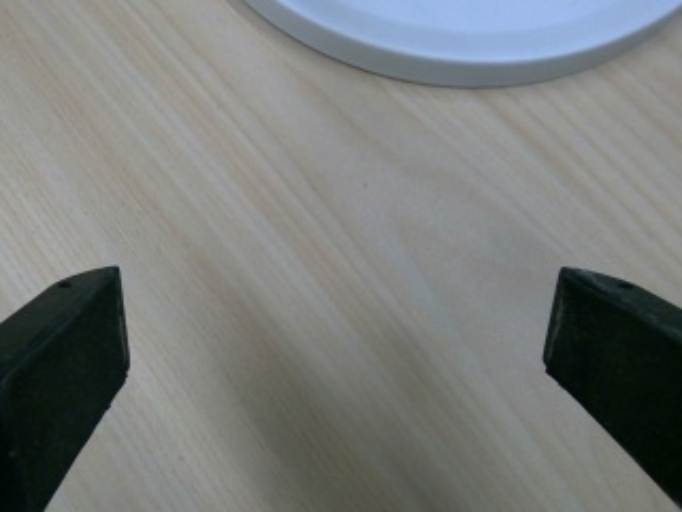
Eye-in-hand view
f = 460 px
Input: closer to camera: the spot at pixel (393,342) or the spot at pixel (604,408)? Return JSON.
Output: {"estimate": "spot at pixel (604,408)"}
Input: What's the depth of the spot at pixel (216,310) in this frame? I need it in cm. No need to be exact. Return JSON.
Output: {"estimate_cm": 13}
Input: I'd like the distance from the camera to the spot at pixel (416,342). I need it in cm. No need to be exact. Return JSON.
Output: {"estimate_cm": 14}
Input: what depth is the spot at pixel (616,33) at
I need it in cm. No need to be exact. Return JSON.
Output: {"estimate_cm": 15}
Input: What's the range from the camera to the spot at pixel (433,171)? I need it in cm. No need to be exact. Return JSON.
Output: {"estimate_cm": 15}
